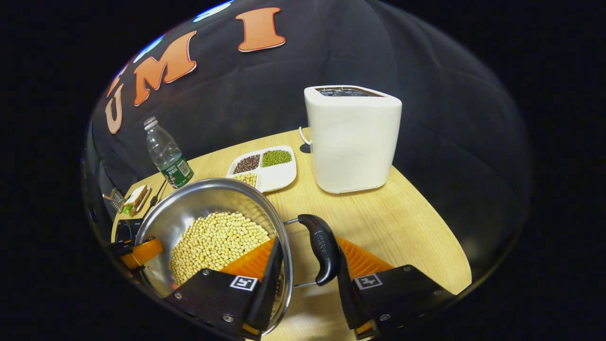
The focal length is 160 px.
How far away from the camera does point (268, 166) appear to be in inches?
12.24

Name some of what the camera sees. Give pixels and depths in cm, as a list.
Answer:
- soybeans (215, 239): 17.0 cm
- pot (208, 199): 19.8 cm

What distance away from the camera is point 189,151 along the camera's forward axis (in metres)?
0.485

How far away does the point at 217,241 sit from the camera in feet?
0.550

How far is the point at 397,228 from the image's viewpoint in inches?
6.26

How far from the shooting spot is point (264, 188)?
0.255 meters

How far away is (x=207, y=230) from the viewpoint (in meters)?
0.182

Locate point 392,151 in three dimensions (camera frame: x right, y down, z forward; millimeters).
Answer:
(116, -33, 172)

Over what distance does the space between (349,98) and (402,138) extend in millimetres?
554

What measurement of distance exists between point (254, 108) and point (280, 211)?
16.82 inches

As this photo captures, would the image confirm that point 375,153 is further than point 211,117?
No

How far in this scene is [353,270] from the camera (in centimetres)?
7.9

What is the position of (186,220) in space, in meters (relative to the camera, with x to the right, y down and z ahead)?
(-0.200, 0.089, 0.190)

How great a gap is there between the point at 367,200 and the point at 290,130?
0.436m

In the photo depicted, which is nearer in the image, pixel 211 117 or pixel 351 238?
pixel 351 238

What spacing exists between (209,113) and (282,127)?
28.6cm

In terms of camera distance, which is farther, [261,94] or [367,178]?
[261,94]

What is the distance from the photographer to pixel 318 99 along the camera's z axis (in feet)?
0.468
